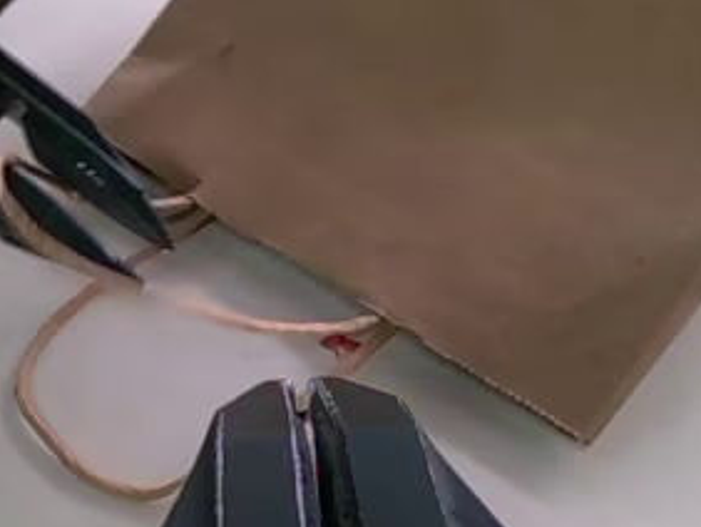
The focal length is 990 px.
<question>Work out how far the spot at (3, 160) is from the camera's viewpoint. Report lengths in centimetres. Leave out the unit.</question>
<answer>26.9</answer>
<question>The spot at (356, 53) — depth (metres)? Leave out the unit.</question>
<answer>0.319</answer>
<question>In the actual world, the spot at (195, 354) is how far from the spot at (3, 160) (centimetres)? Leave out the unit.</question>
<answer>7.7</answer>
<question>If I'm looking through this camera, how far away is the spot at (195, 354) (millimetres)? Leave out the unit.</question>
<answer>271</answer>
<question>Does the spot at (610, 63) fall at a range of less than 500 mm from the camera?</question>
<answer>Yes</answer>
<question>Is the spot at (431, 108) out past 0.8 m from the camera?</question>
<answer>No</answer>
